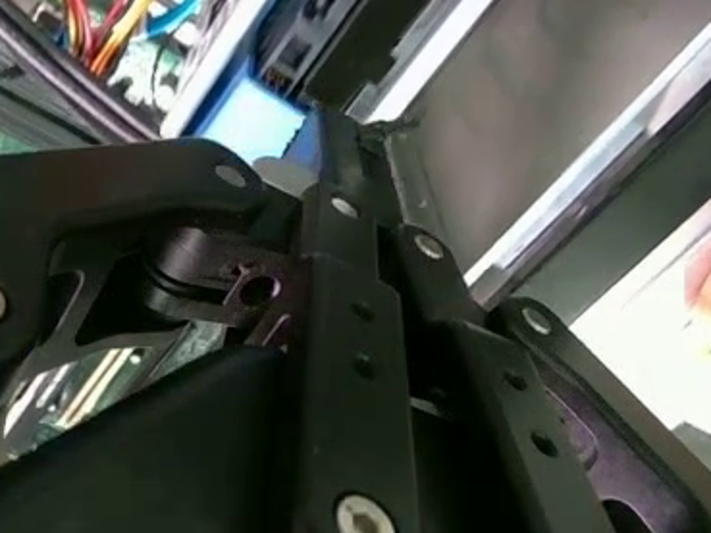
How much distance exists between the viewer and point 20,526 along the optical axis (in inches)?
2.24

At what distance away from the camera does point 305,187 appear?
0.413 ft

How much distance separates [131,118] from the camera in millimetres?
241

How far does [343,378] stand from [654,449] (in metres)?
0.05

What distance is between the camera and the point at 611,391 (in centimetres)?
11.4

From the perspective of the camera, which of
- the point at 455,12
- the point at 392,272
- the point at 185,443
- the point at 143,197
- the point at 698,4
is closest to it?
the point at 185,443

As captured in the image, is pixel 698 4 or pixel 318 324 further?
pixel 698 4

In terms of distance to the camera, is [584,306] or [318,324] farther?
[584,306]

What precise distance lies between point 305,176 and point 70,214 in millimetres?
51

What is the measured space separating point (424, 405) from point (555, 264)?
90 millimetres

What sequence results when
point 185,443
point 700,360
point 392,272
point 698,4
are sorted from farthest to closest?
point 700,360
point 698,4
point 392,272
point 185,443

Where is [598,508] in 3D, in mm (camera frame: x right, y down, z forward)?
(25, 25, 83)

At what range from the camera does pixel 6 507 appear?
0.189 ft

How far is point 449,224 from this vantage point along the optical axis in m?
0.26

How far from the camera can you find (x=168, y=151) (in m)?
0.11

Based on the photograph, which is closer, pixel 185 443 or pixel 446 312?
pixel 185 443

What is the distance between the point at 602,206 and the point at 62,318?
0.12 metres

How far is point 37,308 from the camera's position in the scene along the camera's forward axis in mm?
73

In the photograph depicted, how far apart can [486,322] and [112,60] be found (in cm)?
17.3

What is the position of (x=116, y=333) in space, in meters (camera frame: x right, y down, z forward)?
(-0.033, 0.009, 0.104)

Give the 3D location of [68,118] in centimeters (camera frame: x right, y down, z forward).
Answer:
(-12.1, -6.2, 30.7)

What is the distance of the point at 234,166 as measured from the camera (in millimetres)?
115

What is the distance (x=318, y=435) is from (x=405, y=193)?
0.08 m
